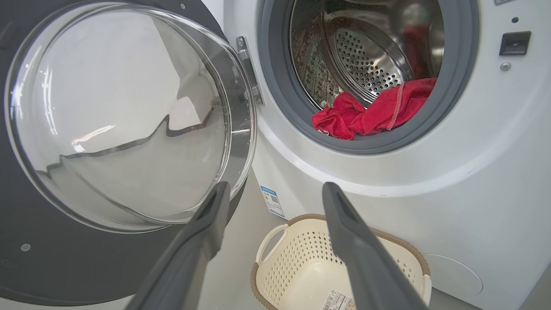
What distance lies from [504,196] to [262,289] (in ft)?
1.268

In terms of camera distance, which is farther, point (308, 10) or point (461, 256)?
point (308, 10)

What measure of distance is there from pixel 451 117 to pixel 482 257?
212mm

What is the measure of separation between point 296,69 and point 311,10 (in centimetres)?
20.4

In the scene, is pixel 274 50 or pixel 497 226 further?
pixel 274 50

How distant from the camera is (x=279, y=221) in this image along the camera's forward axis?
2.260ft

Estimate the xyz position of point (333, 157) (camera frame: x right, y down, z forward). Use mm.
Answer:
(109, 6, 442)

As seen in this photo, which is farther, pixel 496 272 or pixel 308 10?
pixel 308 10

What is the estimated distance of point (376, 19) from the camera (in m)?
0.532

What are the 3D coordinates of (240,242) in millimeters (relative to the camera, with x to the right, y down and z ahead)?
(-98, 246, 652)

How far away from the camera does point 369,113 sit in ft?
1.310

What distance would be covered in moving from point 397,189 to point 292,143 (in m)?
0.213

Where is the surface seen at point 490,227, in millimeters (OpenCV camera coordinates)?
(277, 94, 297)

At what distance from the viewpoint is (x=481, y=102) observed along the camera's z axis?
251 mm

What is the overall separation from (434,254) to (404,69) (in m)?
0.418

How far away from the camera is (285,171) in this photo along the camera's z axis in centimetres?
53.6

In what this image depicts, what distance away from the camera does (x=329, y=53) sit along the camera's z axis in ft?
2.088

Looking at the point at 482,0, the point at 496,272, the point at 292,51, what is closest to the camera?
the point at 482,0

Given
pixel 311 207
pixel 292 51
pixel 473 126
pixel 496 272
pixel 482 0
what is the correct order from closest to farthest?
pixel 482 0
pixel 473 126
pixel 496 272
pixel 292 51
pixel 311 207

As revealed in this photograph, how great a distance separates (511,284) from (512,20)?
34.3 cm

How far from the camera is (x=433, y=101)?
0.280m

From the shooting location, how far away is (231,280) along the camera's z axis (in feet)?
1.827

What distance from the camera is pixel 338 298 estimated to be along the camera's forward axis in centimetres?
46.4
